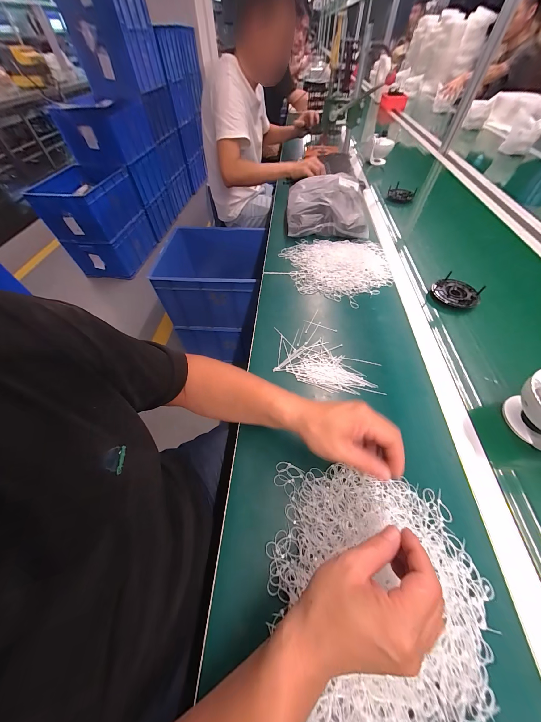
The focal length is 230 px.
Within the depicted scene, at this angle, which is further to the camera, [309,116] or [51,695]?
[309,116]

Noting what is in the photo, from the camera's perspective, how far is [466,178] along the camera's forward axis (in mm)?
1087

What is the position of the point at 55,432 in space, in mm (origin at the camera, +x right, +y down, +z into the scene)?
(-174, 58, 187)

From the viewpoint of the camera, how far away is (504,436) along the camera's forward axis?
16.00 inches

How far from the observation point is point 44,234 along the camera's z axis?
1442 millimetres

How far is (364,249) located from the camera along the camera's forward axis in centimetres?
66.7

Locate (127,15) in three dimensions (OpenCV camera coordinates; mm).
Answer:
(-815, -1972, 1320)

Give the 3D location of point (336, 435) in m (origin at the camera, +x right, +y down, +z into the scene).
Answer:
(0.073, 0.082, 0.255)

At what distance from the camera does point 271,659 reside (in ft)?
0.620

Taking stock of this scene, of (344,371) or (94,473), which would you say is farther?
(344,371)

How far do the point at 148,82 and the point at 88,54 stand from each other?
1.073ft

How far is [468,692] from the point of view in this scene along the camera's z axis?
8.55 inches

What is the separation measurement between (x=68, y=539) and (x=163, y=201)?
2.586 m

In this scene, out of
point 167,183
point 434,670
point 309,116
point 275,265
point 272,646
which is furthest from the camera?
point 167,183

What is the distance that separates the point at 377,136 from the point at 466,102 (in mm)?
510

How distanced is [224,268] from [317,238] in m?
0.855

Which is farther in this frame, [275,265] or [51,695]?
[275,265]

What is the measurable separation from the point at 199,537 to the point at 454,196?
5.460 feet

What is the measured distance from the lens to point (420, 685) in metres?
0.217

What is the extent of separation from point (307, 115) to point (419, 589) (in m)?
1.625

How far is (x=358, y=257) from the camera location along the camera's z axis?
25.02 inches

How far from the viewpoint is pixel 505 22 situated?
94.5cm

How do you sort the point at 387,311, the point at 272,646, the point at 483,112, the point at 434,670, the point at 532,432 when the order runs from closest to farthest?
the point at 272,646
the point at 434,670
the point at 532,432
the point at 387,311
the point at 483,112
